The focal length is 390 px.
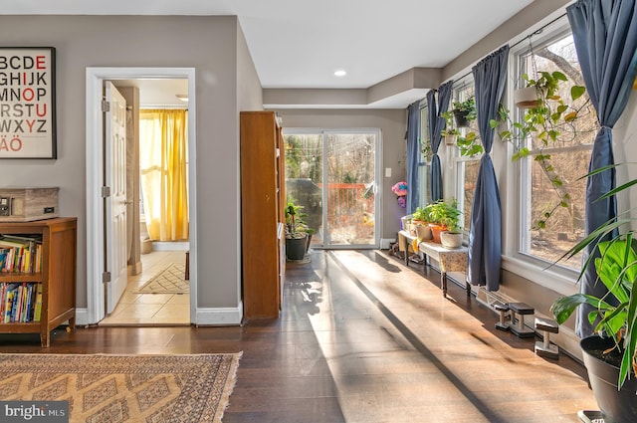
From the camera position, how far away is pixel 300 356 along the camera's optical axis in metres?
2.59

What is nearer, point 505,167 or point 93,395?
point 93,395

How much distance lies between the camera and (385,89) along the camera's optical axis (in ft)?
18.4

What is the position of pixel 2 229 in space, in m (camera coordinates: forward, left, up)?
(2.70, 2.16, -0.12)

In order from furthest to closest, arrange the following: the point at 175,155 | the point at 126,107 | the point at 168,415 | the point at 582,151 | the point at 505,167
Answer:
the point at 175,155 > the point at 126,107 > the point at 505,167 > the point at 582,151 > the point at 168,415

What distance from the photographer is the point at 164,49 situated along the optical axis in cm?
314

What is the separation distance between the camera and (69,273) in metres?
3.05

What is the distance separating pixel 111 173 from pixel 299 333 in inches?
83.1

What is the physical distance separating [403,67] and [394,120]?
1.65 metres

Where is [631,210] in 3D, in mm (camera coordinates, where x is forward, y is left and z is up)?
(2057, -1633, 5)

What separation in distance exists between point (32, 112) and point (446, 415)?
3597mm

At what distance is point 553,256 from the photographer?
9.84 ft

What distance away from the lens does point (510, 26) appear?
3357mm

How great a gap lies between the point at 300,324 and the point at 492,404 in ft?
5.10

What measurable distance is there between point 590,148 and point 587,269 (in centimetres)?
88

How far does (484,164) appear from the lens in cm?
359

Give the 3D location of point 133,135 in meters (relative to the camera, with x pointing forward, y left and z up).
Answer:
(4.78, 2.24, 0.92)

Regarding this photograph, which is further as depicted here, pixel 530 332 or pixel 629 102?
pixel 530 332

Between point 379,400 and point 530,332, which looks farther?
point 530,332

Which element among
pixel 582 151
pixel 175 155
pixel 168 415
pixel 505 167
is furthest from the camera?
pixel 175 155

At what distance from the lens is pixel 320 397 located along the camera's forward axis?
2096 mm

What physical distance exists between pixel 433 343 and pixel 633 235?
137 centimetres

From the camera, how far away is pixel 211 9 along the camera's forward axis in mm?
3053
